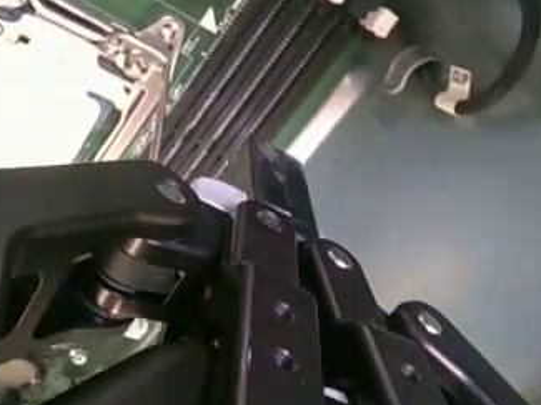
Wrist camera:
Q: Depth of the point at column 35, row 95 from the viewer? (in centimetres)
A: The point at column 35, row 95 is at a depth of 19.5 cm.
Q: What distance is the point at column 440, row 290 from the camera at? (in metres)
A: Measured from the camera, the point at column 440, row 290 is 0.183 m away.
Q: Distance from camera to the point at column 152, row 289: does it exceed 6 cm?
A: yep
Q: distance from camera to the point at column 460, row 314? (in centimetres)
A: The z-distance from the camera to the point at column 460, row 314 is 17.5 cm.
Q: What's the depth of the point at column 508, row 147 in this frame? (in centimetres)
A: Along the camera's viewing axis, the point at column 508, row 147 is 18.2 cm out.
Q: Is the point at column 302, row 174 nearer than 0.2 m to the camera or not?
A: yep
